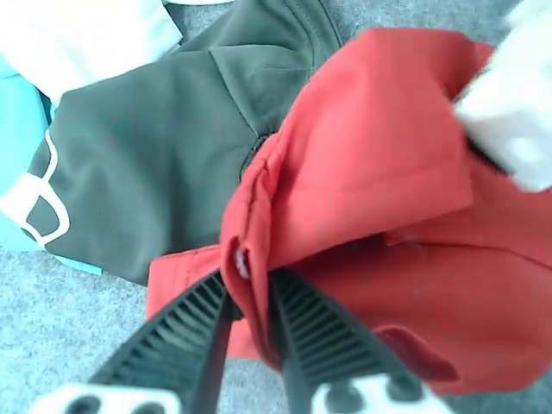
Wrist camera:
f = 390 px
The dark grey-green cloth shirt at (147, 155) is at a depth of 16.0 centimetres.
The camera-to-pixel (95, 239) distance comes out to 15.9 centimetres.
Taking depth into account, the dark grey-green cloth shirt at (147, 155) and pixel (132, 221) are 2.7 centimetres apart.
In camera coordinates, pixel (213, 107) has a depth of 17.1 centimetres.
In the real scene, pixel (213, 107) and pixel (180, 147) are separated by 2.4 centimetres, point to point.
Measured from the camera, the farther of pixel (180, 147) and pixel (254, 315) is pixel (180, 147).
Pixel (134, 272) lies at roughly 16.0 centimetres from the camera.
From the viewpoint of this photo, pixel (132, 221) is 15.7 centimetres away.
